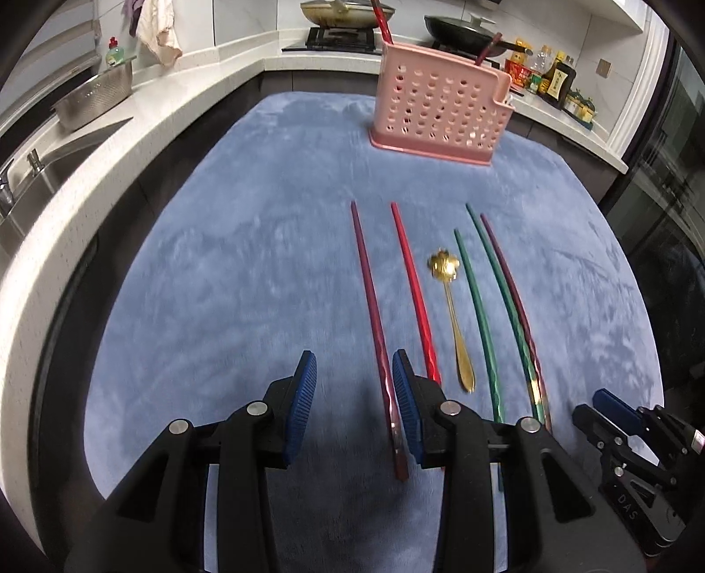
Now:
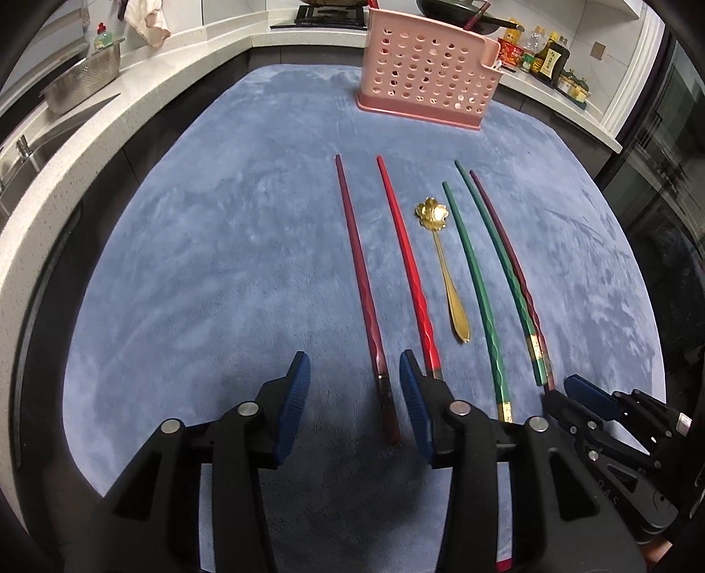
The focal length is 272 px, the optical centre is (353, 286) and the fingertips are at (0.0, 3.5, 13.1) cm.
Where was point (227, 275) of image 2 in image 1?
[250, 327]
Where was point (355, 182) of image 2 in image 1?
[371, 232]
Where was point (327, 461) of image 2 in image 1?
[344, 496]
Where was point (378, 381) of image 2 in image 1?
[391, 428]
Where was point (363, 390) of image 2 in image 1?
[376, 435]
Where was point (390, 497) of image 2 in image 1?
[398, 526]
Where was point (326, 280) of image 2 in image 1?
[344, 335]
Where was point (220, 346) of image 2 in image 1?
[246, 394]
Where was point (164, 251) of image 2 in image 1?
[185, 296]
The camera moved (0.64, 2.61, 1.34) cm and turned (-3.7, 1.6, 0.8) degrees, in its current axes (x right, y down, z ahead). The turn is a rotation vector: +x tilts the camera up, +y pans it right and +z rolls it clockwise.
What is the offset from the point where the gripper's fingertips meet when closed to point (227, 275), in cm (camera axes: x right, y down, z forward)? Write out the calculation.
Same point in image 1: (250, 327)
Lens distortion: too large to triangulate
Estimated depth ≈ 17.3 cm
Right of the camera ≈ -8.7 cm
Down from the camera ≈ -0.8 cm
Offset = (right, down, depth) - fingertips = (-8.7, -0.8, 17.3) - (0.0, 3.5, 13.1) = (-8.7, -4.3, 4.2) cm
Between the fingers? no
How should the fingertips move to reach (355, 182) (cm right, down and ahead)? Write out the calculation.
Same point in image 1: (371, 232)
Lens distortion: too large to triangulate
Estimated depth ≈ 22.8 cm
Right of the camera ≈ 0.2 cm
Down from the camera ≈ -9.2 cm
Offset = (right, down, depth) - fingertips = (0.2, -9.2, 22.8) - (0.0, 3.5, 13.1) = (0.2, -12.7, 9.7) cm
Between the fingers? no
